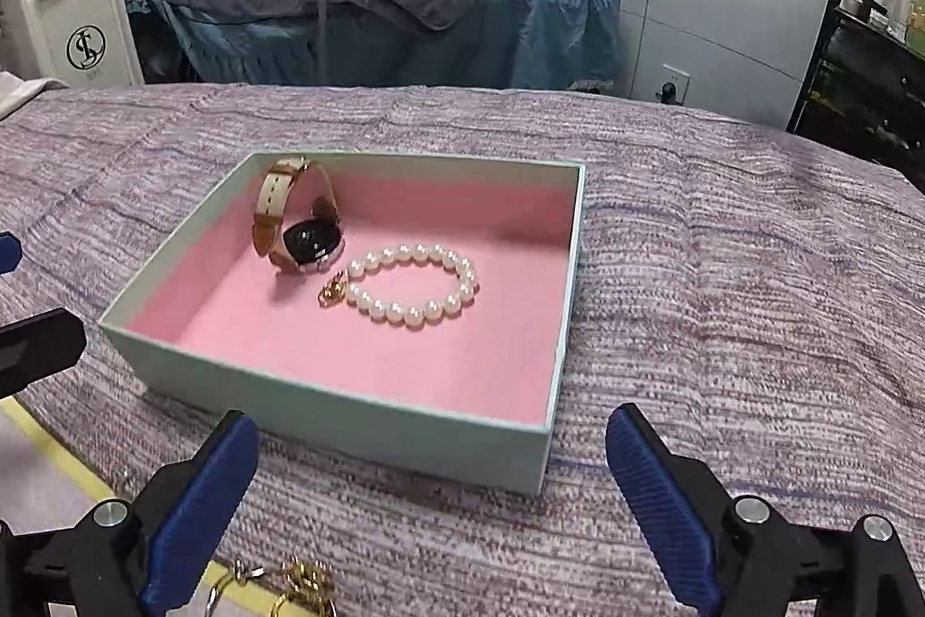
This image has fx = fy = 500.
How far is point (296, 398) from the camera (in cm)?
16.2
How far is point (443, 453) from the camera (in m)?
0.158
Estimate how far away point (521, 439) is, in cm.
13.8
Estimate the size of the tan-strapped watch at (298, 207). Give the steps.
Actual size ≈ 6.2 cm
Edges: (298, 157), (298, 272)
Size in pixels = 272 - 157 = 115 px
